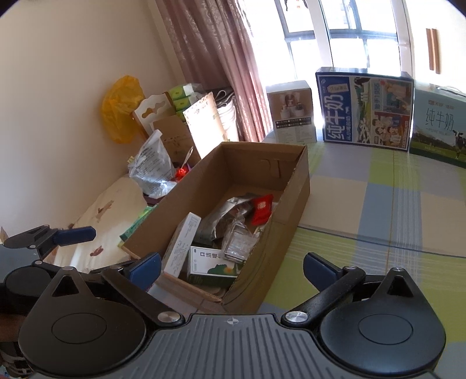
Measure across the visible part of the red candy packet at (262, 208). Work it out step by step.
Actual size ≈ 5.8 cm
Endpoints: (262, 196), (262, 224)
Apparent size = 224 - 196 = 28 px
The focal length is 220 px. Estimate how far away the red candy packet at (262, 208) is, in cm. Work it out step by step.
Distance from the camera = focal length · actual size / apparent size = 220 · 5.8 / 28 = 45.6 cm
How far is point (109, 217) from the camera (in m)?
1.18
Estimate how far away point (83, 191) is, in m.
1.33
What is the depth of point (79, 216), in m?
1.33
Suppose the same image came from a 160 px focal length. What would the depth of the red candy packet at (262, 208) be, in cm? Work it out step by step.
Distance from the camera = focal length · actual size / apparent size = 160 · 5.8 / 28 = 33.1 cm
